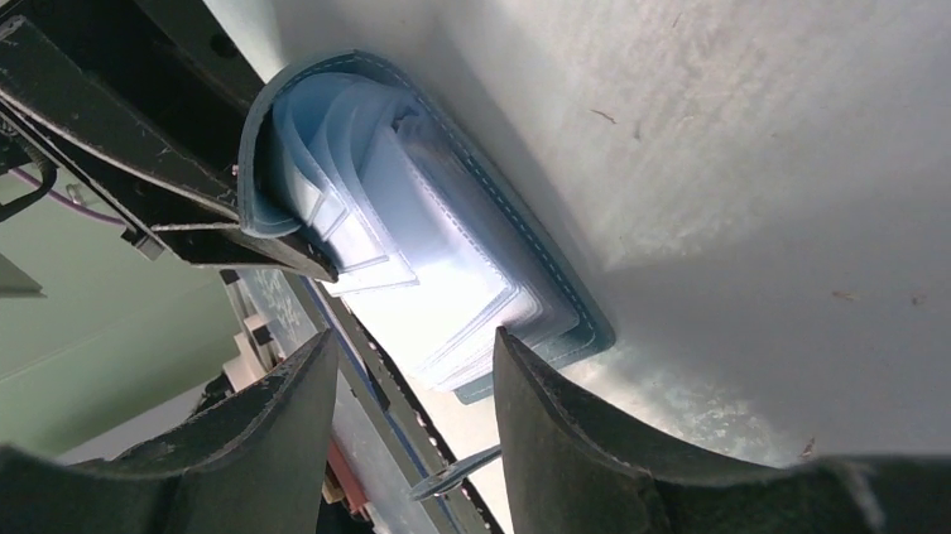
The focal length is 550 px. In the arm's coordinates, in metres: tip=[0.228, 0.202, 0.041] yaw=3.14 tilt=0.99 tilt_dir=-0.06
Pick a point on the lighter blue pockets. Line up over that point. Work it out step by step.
Lighter blue pockets: pixel (436, 255)
Spot straight below the gripper: (454, 320)
Offset right in the image ≈ -0.010 m
Offset up in the image ≈ 0.018 m
Image right, in the arm's axes = (cos(yaw), sin(yaw)) = (cos(3.14), sin(3.14)) = (-1.000, 0.002)
Image up, in the arm's axes = (-sin(yaw), cos(yaw)) = (-0.002, -1.000)
Move = offset right × image right + offset up × image up = -0.010 × (-1.000, 0.002) + 0.018 × (-0.002, -1.000) = (0.010, -0.018) m
New position = tip + move = (0.228, 0.202) + (0.010, -0.018) = (0.238, 0.184) m
Distance to move = √(0.010² + (-0.018)²) = 0.021 m
Lined up before moving (within 0.02 m)? 0.021 ≥ 0.02, so no
